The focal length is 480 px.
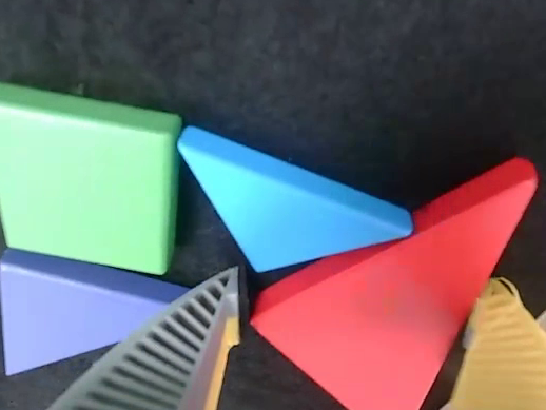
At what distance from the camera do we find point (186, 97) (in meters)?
0.093

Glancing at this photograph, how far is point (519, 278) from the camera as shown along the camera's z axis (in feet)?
0.378

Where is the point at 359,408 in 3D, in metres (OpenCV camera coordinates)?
(0.025, 0.058, 0.136)

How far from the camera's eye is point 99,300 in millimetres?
116

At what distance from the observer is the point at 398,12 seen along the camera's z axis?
81mm

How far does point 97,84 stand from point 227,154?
1.10 inches

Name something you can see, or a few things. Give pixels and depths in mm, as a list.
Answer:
- red triangle (396,320): 115 mm

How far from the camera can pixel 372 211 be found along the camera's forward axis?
10.1cm

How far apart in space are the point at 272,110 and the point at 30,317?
0.083 meters

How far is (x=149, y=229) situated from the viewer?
0.331 feet

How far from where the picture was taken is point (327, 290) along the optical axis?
111 millimetres

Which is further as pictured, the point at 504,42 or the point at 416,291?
the point at 416,291

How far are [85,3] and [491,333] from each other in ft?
0.331

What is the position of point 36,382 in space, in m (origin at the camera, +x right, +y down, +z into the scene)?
(-0.074, 0.055, 0.149)

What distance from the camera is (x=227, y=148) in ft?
0.317

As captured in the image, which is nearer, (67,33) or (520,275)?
(67,33)

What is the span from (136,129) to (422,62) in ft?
0.173

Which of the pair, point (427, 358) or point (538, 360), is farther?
point (427, 358)
